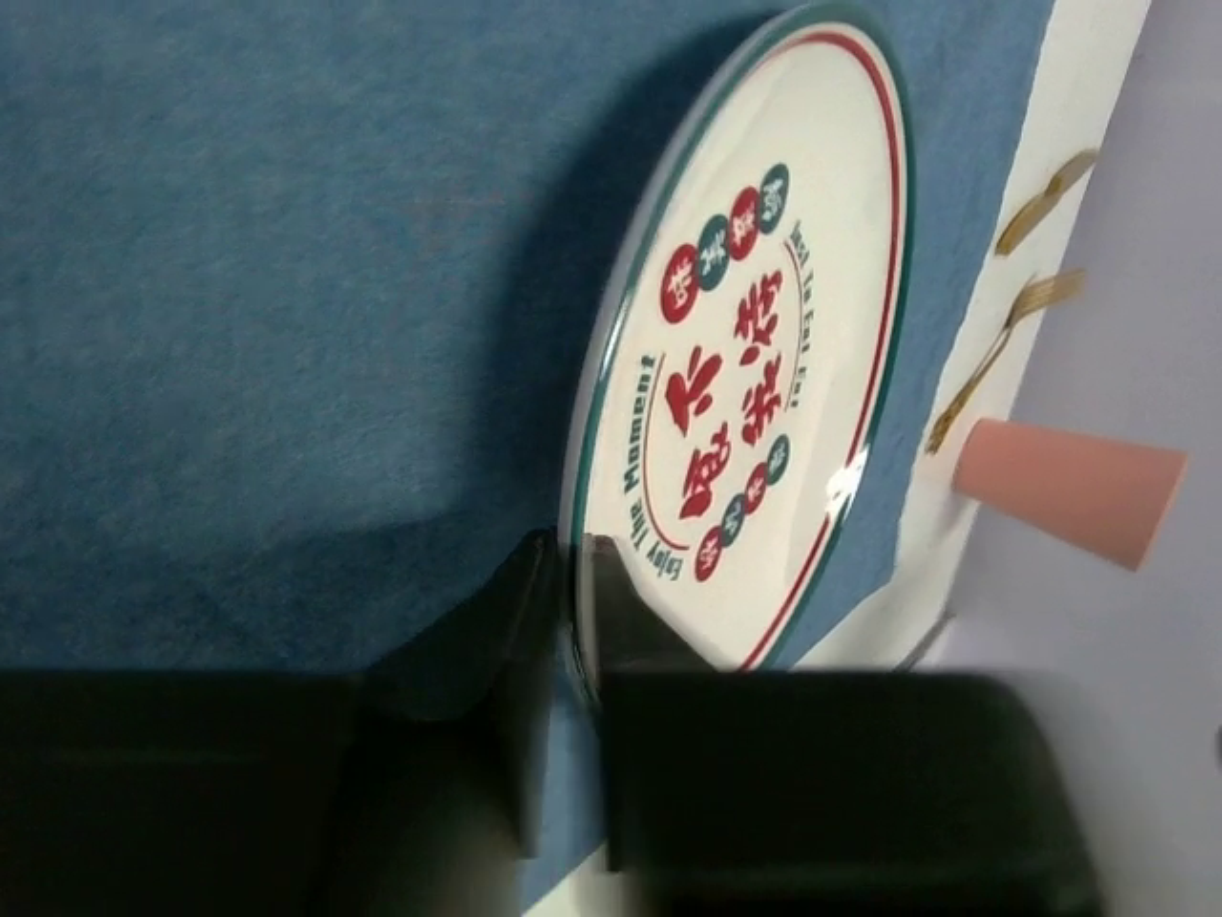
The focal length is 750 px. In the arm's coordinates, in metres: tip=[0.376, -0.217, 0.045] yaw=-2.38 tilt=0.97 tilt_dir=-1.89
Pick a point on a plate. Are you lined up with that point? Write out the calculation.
Plate: at (732, 396)
Where the gripper would land if lowered vertically: (497, 516)
Error right in the picture ~ 0.089 m
Error up in the picture ~ 0.001 m
Picture right, in the arm's axes = (cos(yaw), sin(yaw)) = (cos(-2.38), sin(-2.38)) = (-0.724, -0.690)
Picture up, in the arm's axes = (-sin(yaw), cos(yaw)) = (0.690, -0.724)
Move = error right * picture right + error up * picture up = 0.089 * (-0.724, -0.690) + 0.001 * (0.690, -0.724) = (-0.064, -0.062) m
Target = tip + move = (0.376, -0.217) + (-0.064, -0.062) = (0.312, -0.279) m
Distance to move = sqrt((-0.064)**2 + (-0.062)**2) = 0.089 m
Lined up (within 0.02 m)? 0.089 >= 0.02, so no
